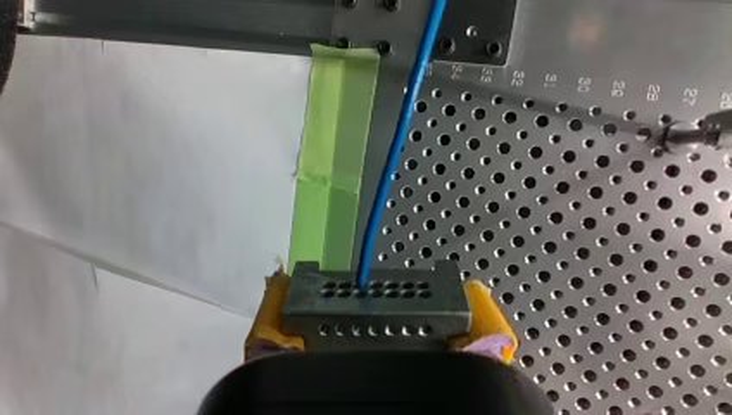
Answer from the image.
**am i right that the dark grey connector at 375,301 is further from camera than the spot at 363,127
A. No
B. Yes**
A

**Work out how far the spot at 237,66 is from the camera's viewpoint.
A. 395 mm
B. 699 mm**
A

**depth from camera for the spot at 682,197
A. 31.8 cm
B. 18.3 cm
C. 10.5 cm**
A

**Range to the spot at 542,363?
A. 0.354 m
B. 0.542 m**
A

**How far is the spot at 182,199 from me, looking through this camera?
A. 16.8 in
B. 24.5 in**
A

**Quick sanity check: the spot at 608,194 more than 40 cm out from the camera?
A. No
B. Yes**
A

